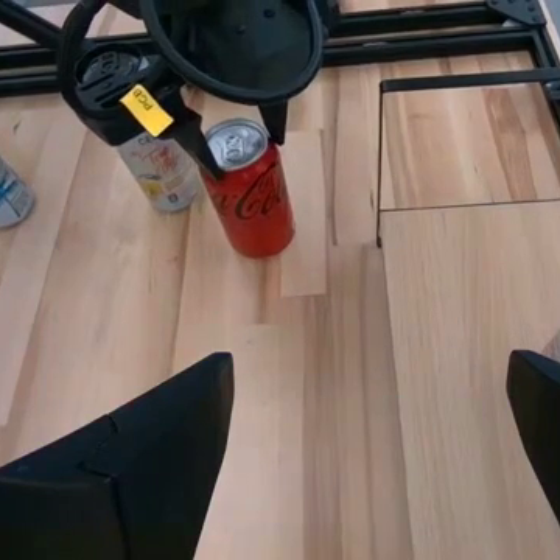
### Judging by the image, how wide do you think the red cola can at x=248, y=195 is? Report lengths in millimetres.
Something like 60 mm.

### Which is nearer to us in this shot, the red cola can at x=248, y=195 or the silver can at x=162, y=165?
The closer one is the red cola can.

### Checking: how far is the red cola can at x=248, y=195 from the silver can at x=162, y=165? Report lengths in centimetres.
Estimated: 11.3 cm.

